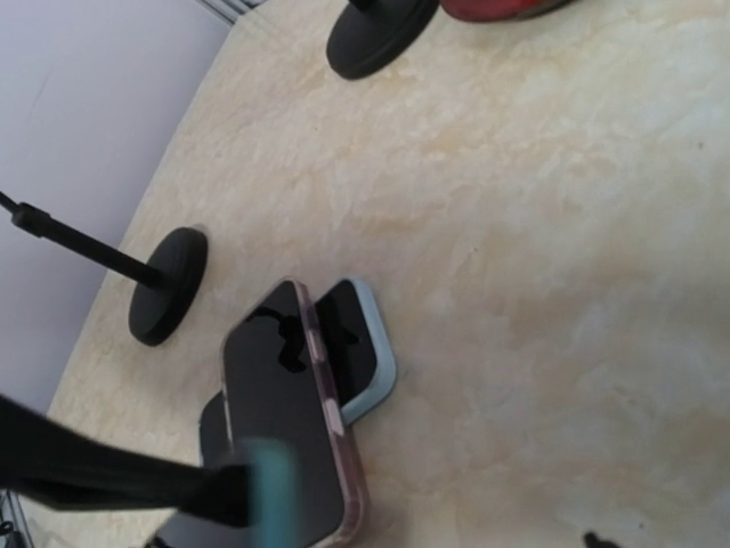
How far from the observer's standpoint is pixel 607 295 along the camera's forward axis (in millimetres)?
208

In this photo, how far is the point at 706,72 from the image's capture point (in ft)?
0.70

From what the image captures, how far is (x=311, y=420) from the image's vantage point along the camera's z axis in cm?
26.2

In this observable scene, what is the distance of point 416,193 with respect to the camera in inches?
12.45

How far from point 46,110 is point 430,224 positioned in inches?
23.98

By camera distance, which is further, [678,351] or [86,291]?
[86,291]

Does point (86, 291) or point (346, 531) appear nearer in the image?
point (346, 531)

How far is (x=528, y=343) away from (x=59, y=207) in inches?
26.24

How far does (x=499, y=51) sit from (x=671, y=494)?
0.825ft

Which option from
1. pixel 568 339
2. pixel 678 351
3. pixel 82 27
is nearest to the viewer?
pixel 678 351

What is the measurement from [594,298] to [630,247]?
0.02m

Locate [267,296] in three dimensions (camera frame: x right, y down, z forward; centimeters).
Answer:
(-5.3, 1.2, 33.3)

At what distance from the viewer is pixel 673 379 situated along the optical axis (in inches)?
6.95

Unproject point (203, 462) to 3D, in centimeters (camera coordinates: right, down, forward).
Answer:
(-9.3, 11.2, 33.1)

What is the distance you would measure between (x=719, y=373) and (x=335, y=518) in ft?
0.51

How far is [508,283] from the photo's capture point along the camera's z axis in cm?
24.5

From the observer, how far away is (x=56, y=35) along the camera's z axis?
26.58 inches

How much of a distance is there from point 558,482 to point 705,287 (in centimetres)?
8.4

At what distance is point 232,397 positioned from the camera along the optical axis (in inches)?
12.44

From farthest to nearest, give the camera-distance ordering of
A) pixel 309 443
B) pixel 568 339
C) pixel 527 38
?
pixel 527 38 > pixel 309 443 > pixel 568 339

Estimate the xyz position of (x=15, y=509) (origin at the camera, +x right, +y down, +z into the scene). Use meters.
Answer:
(-0.421, 0.287, 0.621)

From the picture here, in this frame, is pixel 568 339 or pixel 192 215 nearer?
pixel 568 339

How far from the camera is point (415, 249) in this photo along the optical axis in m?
0.30
